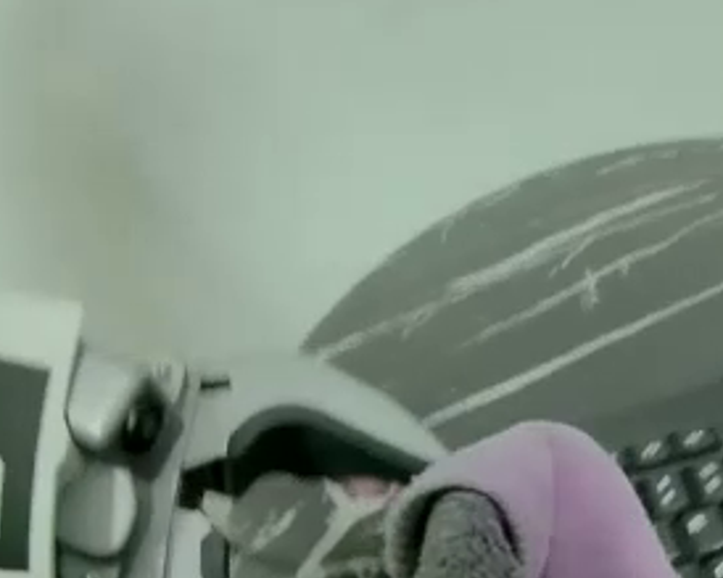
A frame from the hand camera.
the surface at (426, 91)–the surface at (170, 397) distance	0.53m
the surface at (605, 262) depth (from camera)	0.30m
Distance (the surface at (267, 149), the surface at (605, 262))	0.44m
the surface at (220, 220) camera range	0.58m
